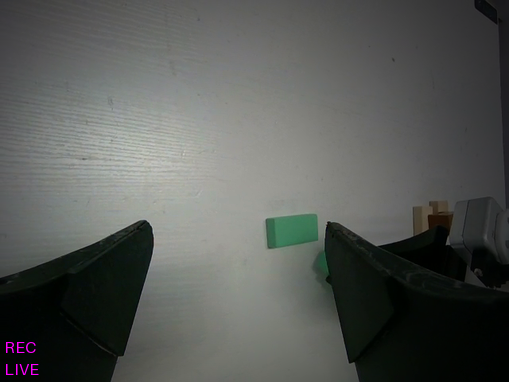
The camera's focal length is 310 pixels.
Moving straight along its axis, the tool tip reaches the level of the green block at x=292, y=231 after 10 cm.
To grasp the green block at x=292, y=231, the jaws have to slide right.
